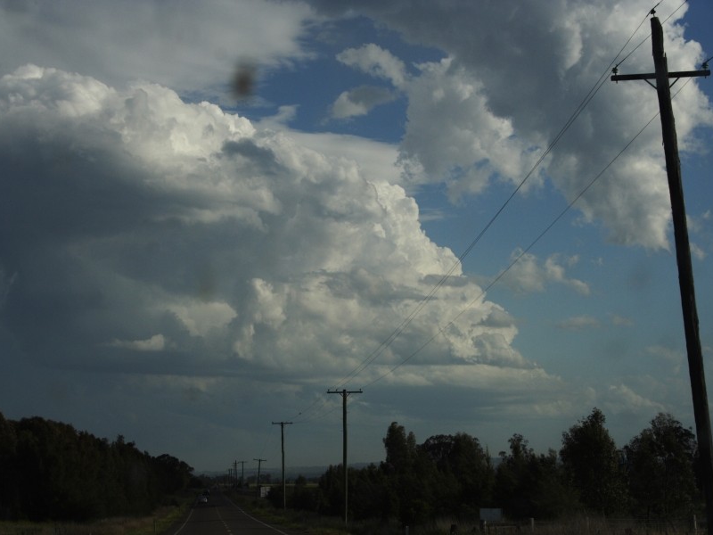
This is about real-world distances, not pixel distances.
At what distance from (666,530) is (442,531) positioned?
14.1 m

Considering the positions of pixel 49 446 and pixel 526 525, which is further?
pixel 49 446

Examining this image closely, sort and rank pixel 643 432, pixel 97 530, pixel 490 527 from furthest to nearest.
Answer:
pixel 643 432 > pixel 97 530 > pixel 490 527

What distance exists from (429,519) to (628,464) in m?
14.5

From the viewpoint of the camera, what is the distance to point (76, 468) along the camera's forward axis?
6736 cm

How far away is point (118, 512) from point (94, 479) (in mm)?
5483

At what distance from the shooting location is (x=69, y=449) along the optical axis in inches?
2755

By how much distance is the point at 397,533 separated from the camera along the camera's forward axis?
3991 cm

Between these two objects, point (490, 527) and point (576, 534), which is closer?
point (576, 534)

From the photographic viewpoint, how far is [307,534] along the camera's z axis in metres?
43.9

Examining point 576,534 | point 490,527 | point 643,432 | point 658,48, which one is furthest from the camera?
point 643,432

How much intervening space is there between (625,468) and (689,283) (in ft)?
140

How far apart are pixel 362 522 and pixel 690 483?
68.9 feet

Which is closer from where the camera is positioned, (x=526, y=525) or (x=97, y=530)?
(x=526, y=525)

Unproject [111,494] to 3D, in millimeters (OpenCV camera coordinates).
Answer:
(-21257, 19710, 71744)

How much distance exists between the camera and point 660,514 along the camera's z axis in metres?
49.1

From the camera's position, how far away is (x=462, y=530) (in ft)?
110

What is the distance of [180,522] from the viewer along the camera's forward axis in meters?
62.9

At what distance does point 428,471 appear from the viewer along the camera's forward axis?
67.8m

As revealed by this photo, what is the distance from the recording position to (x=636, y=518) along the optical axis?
1586 inches

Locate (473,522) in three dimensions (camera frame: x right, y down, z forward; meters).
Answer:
(5.73, 12.47, 40.39)

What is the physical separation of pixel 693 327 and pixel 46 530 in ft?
123

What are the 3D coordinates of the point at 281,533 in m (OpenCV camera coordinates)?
(-3.99, 14.10, 43.80)
